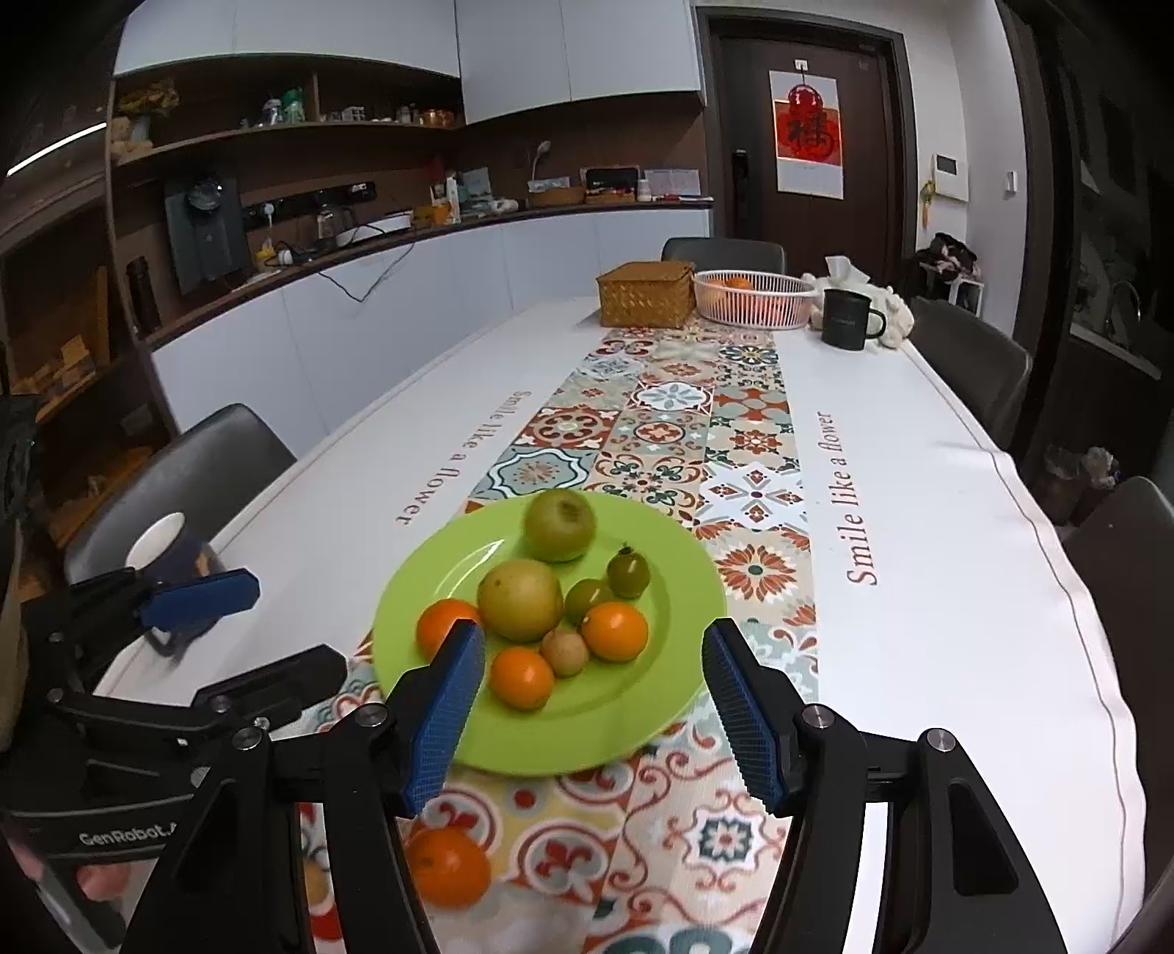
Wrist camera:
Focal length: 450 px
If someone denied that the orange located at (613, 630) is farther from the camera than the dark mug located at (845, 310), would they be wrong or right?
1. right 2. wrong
1. right
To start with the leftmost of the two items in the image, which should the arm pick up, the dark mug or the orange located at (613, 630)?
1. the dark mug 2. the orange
2. the orange
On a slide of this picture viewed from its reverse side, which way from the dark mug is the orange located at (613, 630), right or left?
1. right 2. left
1. right
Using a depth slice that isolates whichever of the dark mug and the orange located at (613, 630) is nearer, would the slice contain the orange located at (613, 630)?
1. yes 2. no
1. yes
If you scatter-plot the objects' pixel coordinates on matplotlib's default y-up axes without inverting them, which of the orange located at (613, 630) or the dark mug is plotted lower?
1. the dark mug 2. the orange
1. the dark mug
